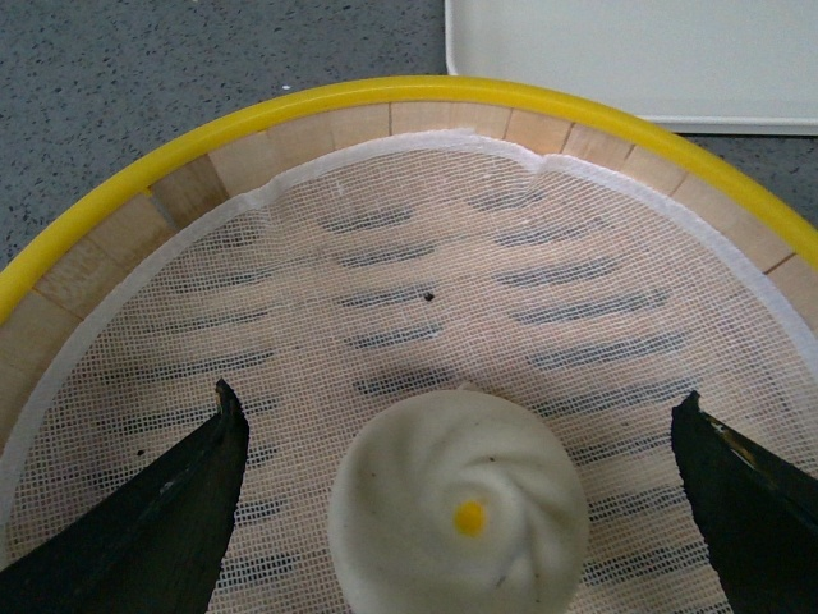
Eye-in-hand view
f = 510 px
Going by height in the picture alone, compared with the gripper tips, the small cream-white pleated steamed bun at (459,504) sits lower.
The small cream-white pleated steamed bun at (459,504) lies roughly 16 mm from the fingertips.
